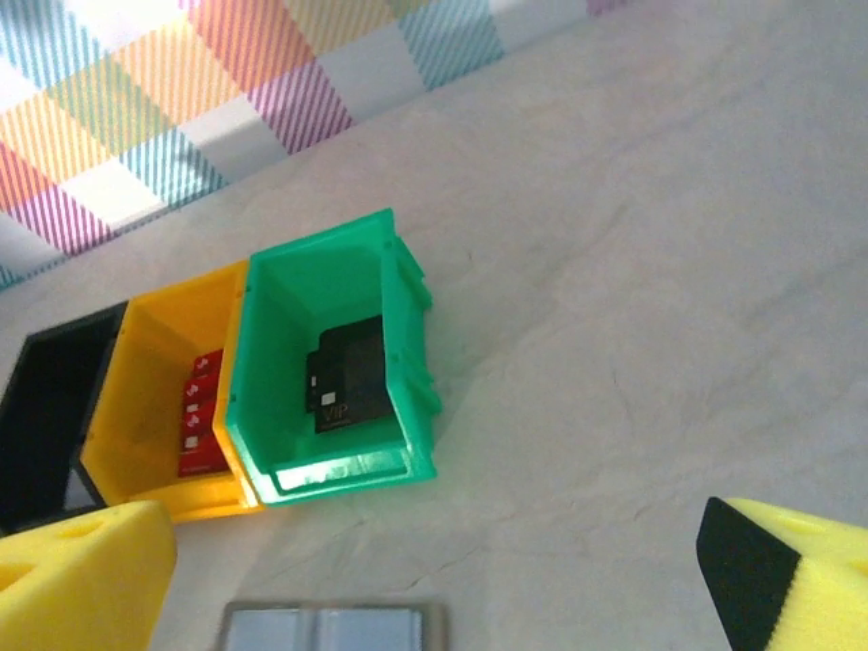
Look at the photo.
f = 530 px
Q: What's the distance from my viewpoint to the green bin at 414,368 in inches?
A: 13 inches
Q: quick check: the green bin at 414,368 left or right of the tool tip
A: left
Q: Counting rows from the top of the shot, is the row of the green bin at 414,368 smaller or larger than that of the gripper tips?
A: smaller
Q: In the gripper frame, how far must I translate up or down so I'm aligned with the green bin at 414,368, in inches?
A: down 4 inches
